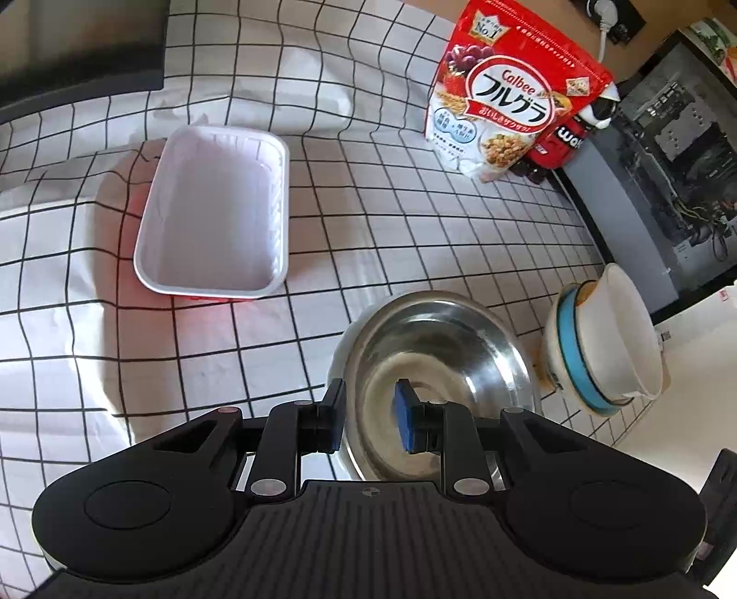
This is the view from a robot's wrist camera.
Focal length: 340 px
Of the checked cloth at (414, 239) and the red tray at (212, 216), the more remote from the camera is the checked cloth.
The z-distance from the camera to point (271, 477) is 0.06 m.
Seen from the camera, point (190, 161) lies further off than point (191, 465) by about 0.23 m.
